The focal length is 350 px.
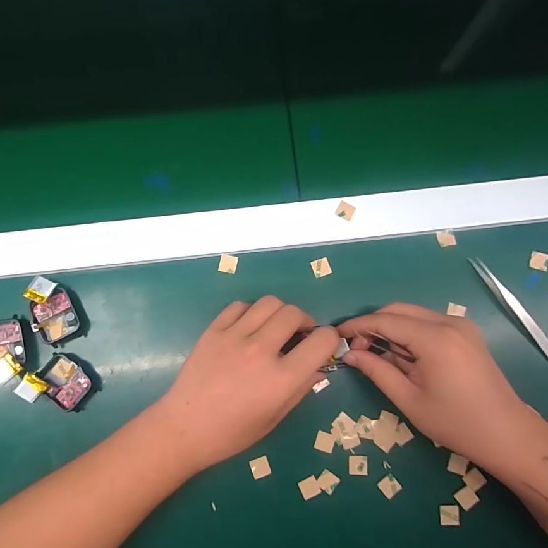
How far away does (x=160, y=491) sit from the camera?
0.723 feet

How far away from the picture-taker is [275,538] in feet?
0.877

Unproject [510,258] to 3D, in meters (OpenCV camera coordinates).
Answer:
(0.255, -0.012, 0.419)

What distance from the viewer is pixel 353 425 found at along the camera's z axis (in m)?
0.296

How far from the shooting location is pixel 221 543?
0.853 ft

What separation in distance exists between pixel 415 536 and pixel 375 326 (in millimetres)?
186

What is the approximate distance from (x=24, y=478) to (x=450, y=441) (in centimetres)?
33.1

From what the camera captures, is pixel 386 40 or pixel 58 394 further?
pixel 386 40

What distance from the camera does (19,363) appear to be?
0.264 m

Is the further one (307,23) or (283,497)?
(307,23)

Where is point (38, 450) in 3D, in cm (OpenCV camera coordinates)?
(-19.9, 14.9, 26.1)

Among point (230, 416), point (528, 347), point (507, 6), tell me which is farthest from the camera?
point (507, 6)

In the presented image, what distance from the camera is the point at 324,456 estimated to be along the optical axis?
0.288 metres

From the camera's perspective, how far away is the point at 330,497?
28.2 centimetres

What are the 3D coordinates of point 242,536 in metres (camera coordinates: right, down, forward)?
(-0.026, 0.217, 0.264)

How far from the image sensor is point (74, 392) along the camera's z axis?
269mm

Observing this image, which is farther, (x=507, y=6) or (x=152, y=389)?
(x=507, y=6)

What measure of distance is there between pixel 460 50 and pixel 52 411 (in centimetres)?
102.7

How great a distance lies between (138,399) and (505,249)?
0.421 metres

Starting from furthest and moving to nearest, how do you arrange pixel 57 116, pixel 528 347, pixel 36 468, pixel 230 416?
pixel 57 116
pixel 528 347
pixel 36 468
pixel 230 416

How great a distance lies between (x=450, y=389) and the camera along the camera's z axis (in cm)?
23.4

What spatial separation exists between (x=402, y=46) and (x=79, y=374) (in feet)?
3.373

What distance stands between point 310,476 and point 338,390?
0.254 ft
